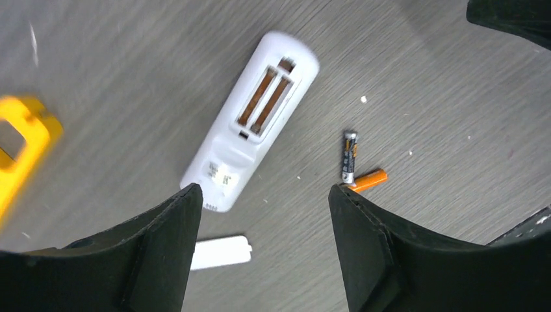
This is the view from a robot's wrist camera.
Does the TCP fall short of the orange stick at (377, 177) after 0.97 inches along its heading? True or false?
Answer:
True.
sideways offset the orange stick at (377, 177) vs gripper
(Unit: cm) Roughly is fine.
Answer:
9 to the right
